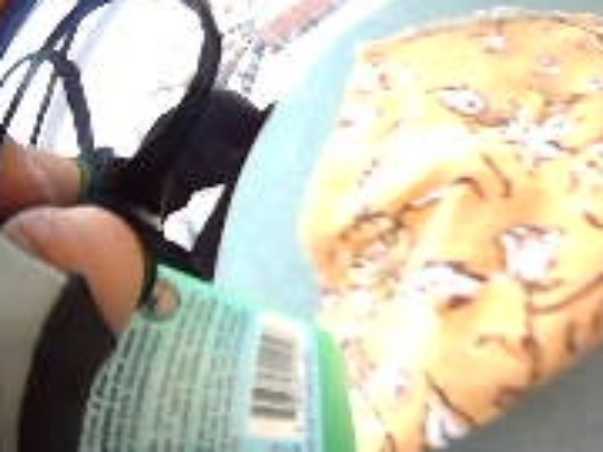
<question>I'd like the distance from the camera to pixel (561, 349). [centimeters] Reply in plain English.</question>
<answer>Seen from the camera, pixel (561, 349) lies at a depth of 7.7 cm.</answer>
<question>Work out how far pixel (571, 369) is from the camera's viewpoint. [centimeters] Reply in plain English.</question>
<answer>The z-distance from the camera to pixel (571, 369) is 8.2 cm.</answer>
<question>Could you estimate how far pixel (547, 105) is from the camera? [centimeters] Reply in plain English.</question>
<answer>The range from the camera to pixel (547, 105) is 10.8 cm.</answer>
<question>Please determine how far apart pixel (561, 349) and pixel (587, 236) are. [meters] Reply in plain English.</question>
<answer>A straight line from pixel (561, 349) to pixel (587, 236) would be 0.058 m long.</answer>
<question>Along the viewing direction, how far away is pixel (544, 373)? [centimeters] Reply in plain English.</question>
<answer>The camera sees pixel (544, 373) at a depth of 8.2 cm.</answer>
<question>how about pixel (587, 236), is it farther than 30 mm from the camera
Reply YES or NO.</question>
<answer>YES</answer>
